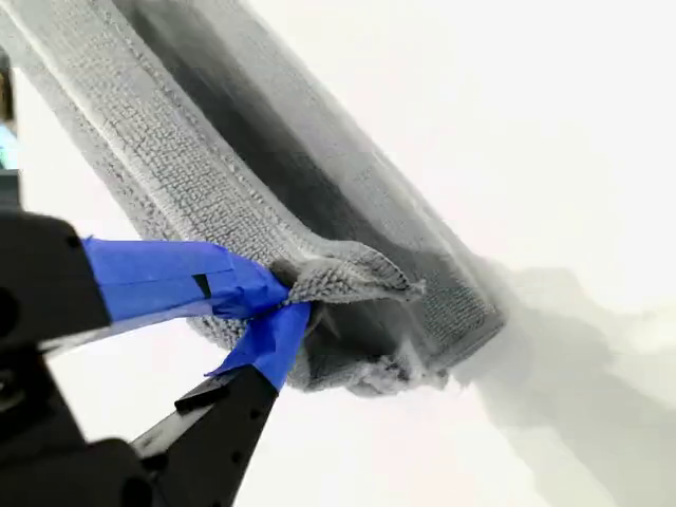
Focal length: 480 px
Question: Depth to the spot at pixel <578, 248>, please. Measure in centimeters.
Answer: 14.4 centimeters.

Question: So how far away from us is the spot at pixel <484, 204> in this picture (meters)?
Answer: 0.160 meters.

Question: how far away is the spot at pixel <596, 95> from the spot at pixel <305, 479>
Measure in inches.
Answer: 8.9 inches.

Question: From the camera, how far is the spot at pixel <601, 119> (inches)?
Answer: 5.2 inches.

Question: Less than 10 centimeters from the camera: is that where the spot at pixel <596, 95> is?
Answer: No.

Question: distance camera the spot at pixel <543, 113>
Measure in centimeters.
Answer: 14.1 centimeters.

